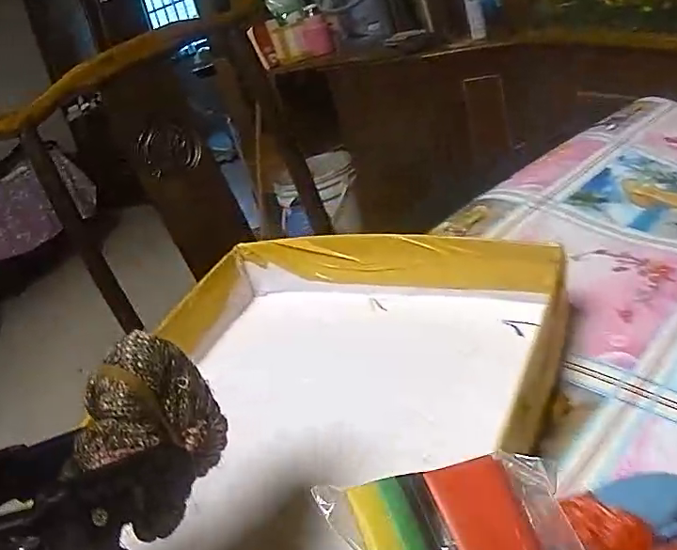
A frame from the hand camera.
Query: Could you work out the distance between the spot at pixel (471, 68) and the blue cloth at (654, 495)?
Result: Best guess: 146 cm.
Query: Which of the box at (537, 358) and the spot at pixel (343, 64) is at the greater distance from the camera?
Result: The spot at pixel (343, 64) is the more distant one.
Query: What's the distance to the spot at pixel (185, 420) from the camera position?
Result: Depth: 19 cm.
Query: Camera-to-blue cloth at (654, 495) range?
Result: 18 cm, roughly.
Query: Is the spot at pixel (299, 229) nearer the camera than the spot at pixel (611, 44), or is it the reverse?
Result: The spot at pixel (611, 44), I think.
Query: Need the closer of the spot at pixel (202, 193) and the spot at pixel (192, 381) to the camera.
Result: The spot at pixel (192, 381), I think.
